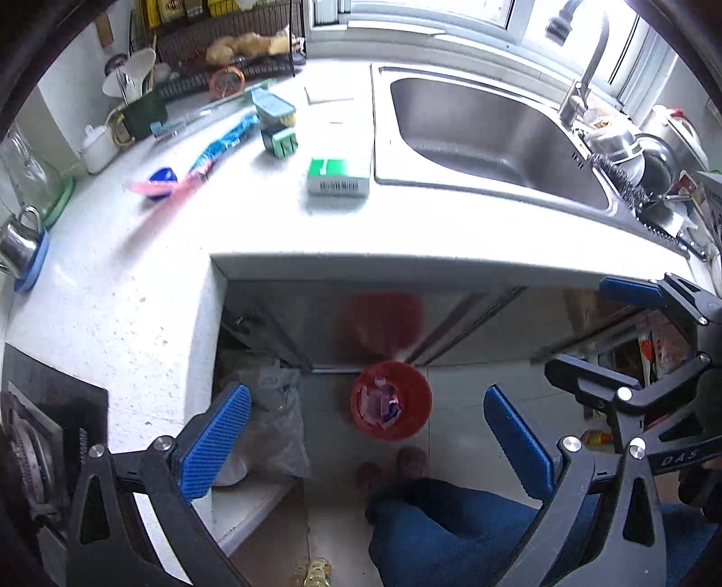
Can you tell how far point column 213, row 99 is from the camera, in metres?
Somewhere near 0.331 metres.

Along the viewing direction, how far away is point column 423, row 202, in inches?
That's 9.8 inches.

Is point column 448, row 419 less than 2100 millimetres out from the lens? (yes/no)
yes

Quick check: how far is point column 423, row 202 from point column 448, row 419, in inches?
34.6 inches

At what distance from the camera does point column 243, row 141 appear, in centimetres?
28.7 centimetres, roughly.

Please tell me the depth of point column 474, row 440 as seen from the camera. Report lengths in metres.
It's roughly 0.884 metres from the lens.

